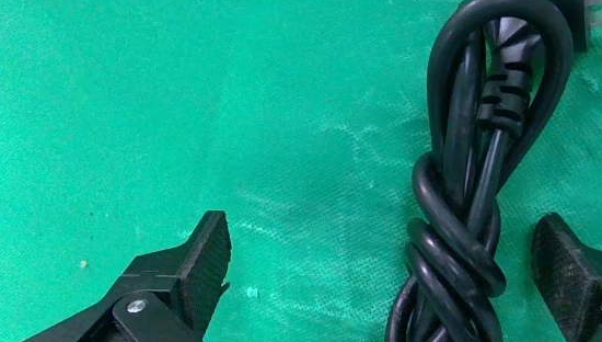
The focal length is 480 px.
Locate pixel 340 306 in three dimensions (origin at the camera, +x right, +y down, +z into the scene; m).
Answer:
(0.013, 0.045, 0.154)

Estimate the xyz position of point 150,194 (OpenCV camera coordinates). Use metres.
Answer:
(-0.055, 0.009, 0.181)

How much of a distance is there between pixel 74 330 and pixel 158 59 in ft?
0.34

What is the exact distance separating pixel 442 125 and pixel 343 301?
0.230 feet

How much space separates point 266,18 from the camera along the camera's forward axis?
0.16 m

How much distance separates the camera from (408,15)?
14.6 cm

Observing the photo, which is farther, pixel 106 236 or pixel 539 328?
pixel 106 236

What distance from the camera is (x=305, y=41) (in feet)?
0.52

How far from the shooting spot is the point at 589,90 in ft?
0.42

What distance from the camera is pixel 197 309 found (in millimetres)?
129

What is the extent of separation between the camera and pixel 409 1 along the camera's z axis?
146 millimetres

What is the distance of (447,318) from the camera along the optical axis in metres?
0.11

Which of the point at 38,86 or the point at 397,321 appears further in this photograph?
the point at 38,86

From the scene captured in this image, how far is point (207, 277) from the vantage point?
0.14 meters

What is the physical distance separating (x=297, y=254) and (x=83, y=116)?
99mm

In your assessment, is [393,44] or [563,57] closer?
[563,57]

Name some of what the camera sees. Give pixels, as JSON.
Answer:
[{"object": "data cable", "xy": [455, 264]}]

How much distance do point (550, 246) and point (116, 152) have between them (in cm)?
15.3
